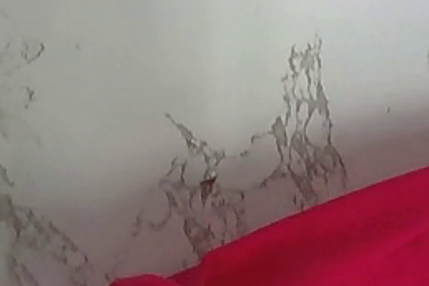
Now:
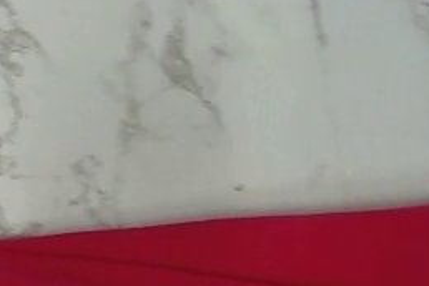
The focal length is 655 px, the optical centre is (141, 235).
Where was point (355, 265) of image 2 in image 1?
out of view
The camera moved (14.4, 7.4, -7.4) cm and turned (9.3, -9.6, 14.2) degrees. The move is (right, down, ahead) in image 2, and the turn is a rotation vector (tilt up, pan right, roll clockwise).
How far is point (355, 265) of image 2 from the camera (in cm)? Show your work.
In image 1: out of view, so can't triangulate
Depth ≈ 29.9 cm
